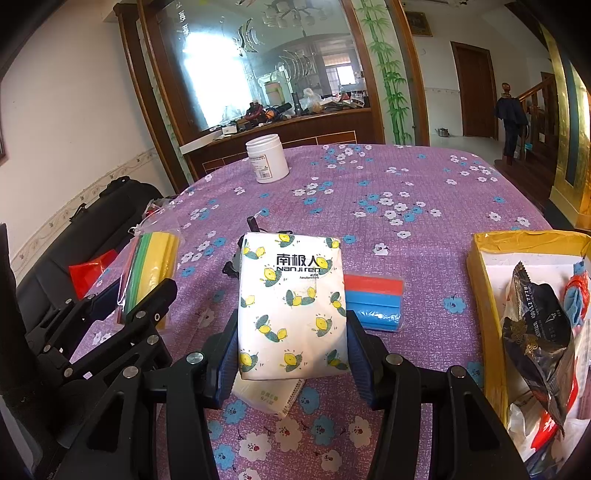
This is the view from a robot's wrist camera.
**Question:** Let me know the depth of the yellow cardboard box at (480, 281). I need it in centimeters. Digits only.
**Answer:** 14.6

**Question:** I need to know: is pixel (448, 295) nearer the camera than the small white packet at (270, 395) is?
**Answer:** no

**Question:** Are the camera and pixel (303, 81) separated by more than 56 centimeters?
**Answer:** yes

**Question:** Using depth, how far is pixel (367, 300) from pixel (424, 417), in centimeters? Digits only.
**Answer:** 11.0

